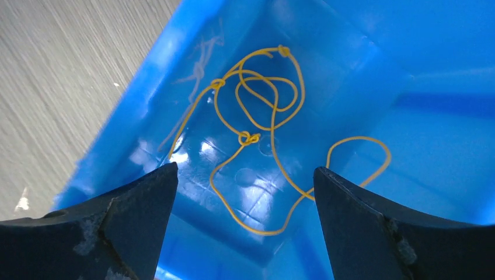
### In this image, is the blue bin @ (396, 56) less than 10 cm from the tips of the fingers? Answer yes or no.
No.

